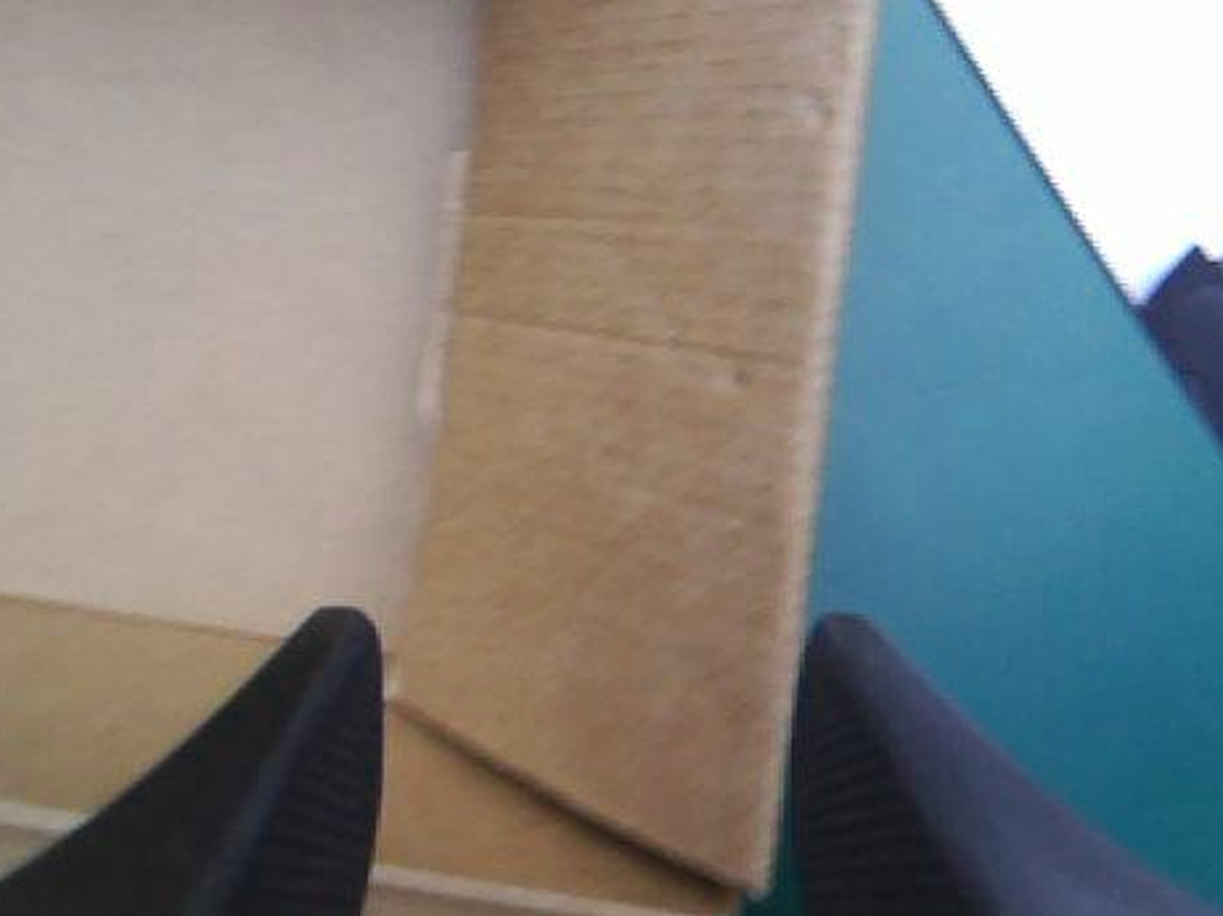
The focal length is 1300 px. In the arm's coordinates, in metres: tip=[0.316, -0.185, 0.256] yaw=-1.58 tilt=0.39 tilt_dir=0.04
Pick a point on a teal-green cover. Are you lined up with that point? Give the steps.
Teal-green cover: at (1039, 517)
Where the gripper would land: (593, 521)
Offset right in the picture ≈ 0.100 m
Offset up in the picture ≈ 0.003 m
Picture right, in the arm's axes = (cos(yaw), sin(yaw)) = (cos(-1.58), sin(-1.58)) = (-0.009, -1.000)
Picture up, in the arm's axes = (-sin(yaw), cos(yaw)) = (1.000, -0.009)
Move = offset right × picture right + offset up × picture up = 0.100 × (-0.009, -1.000) + 0.003 × (1.000, -0.009) = (0.002, -0.100) m
Goal = tip + move = (0.316, -0.185) + (0.002, -0.100) = (0.318, -0.285) m
Length of the move = √(0.002² + (-0.100)²) = 0.100 m
Lined up (within 0.02 m)? 0.100 ≥ 0.02, so no
